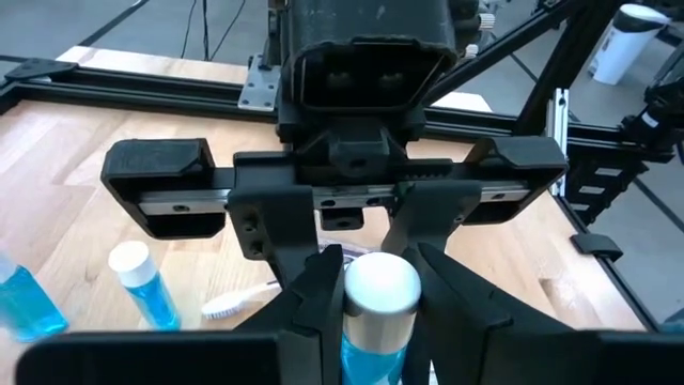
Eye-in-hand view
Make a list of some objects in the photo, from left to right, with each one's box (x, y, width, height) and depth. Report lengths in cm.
1. white brush: [201, 281, 79, 39]; 28.8 cm
2. white trash can: [589, 4, 81, 82]; 259.7 cm

